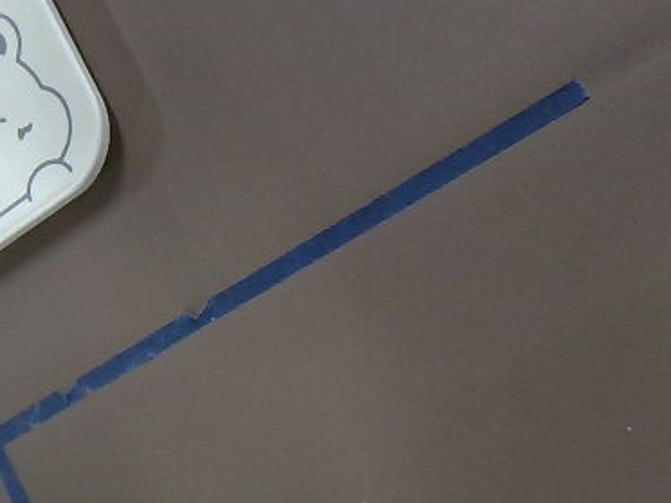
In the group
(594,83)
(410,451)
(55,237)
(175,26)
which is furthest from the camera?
(55,237)

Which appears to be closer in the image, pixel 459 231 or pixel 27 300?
pixel 459 231

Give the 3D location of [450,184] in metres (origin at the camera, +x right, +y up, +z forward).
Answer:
(0.047, 0.027, 0.338)

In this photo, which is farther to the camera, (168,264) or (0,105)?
(0,105)

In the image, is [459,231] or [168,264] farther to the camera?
[168,264]

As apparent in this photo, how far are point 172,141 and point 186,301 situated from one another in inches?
2.86

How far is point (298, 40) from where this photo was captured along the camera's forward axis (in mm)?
360

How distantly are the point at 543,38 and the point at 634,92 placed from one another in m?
0.04

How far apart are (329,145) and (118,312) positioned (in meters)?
0.13

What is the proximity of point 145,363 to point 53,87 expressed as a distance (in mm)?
136

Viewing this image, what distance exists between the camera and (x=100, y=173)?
0.40 m

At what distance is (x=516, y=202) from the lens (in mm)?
329

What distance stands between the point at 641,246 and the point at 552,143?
5.2 centimetres

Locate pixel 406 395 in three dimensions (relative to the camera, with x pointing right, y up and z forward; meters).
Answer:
(0.030, -0.060, 0.347)

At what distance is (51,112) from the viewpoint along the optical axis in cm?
40.1

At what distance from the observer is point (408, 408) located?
34.6cm

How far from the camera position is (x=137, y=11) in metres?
0.39

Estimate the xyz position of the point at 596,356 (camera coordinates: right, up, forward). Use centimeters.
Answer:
(10.2, -4.1, 31.9)

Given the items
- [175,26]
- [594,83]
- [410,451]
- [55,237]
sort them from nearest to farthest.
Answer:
[594,83], [410,451], [175,26], [55,237]

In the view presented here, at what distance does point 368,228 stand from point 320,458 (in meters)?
0.10

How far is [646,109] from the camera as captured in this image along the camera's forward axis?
31.1 cm

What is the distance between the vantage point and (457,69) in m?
0.34

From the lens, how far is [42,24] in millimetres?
403
